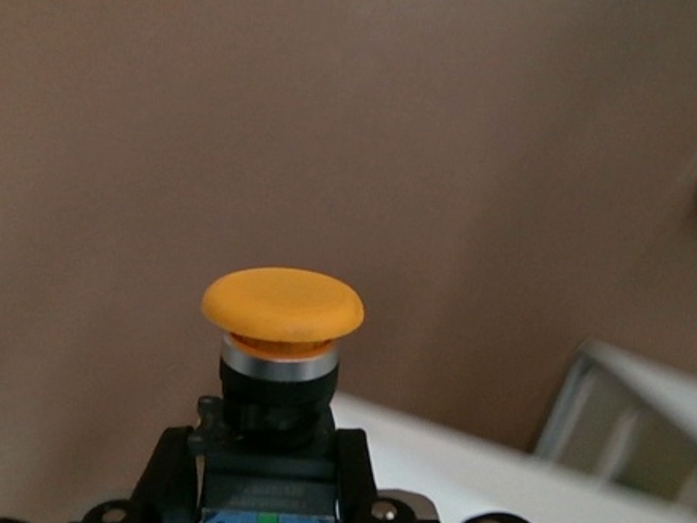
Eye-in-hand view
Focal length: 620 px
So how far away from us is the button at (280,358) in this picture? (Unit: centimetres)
About 14.0 cm from the camera.

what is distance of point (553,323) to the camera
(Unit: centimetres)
The camera is 44.7 cm from point (553,323).

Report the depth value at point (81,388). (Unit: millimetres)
Depth: 459 mm.

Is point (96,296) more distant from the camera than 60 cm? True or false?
false

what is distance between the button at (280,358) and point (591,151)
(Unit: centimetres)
Somewhere around 34.6 cm.

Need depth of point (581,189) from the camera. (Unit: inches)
It's about 16.8 in away.

